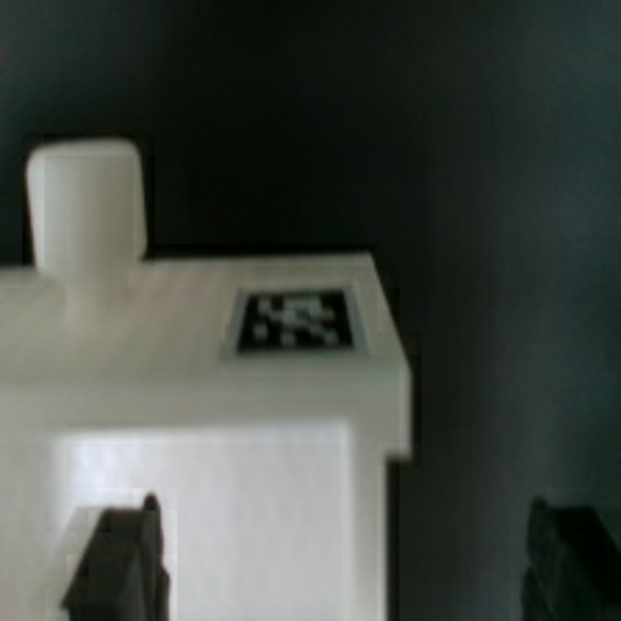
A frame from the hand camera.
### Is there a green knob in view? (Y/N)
N

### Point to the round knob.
[84, 209]

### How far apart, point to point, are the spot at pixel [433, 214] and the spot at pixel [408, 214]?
6 mm or so.

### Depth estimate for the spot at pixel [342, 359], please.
The depth is 66 mm.

